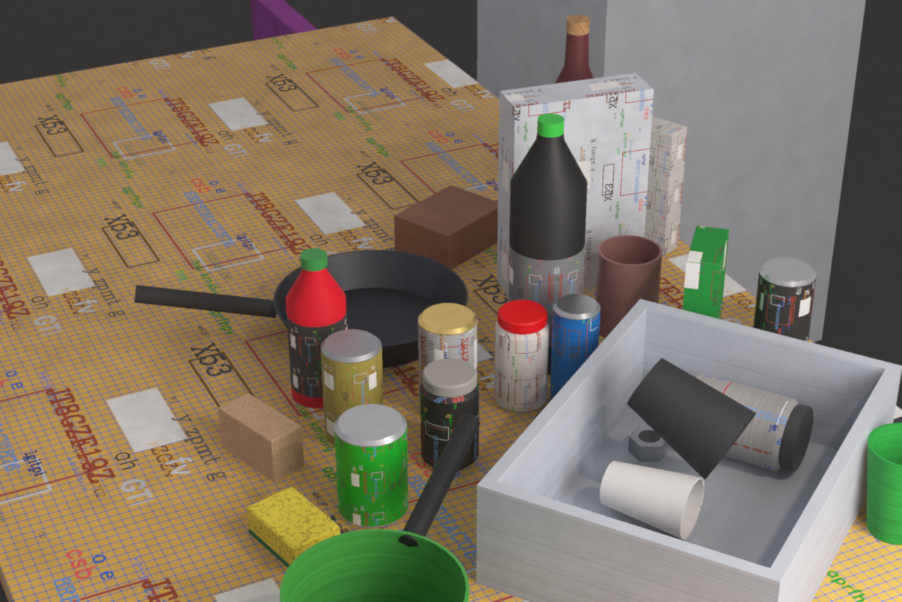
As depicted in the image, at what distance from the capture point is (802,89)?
129.72 inches

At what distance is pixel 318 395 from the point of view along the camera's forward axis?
188.5 centimetres

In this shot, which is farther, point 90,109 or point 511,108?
point 90,109

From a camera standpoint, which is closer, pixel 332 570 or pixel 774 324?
pixel 332 570

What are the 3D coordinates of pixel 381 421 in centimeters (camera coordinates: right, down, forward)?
(-7.1, 12.3, 167.7)

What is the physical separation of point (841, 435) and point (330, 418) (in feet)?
1.843

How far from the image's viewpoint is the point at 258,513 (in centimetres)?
167.0

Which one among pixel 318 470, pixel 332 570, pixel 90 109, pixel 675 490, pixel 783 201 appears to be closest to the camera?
pixel 332 570

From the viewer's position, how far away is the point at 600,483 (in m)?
1.763

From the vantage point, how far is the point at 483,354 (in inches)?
78.51

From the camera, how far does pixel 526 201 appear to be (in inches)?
72.83

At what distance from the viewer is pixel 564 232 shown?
186.3 cm

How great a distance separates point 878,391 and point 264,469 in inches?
25.73

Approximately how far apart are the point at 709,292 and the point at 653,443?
0.638 feet

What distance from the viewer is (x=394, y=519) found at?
1704 mm

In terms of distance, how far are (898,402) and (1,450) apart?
2167mm

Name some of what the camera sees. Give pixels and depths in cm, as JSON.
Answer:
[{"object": "cup", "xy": [654, 496], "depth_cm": 165.9}]

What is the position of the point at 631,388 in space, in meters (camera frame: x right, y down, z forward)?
(0.206, 0.100, 1.877)
